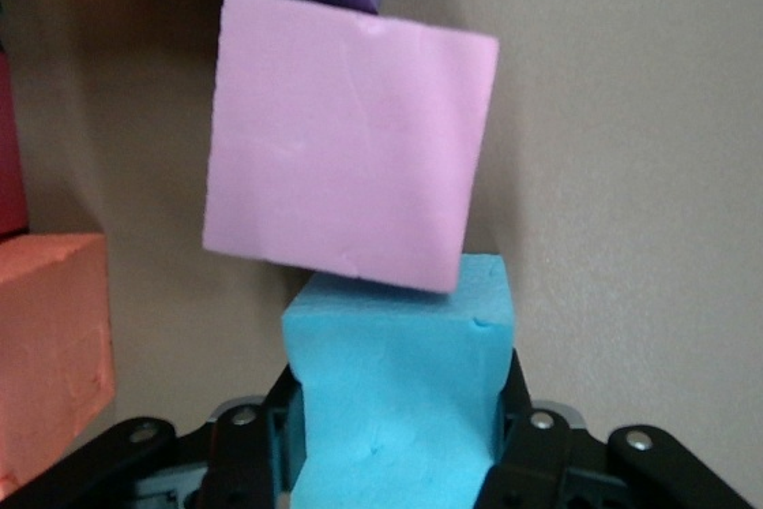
Edge to edge, the pink block near (349, 116) spans 2.3 inches.
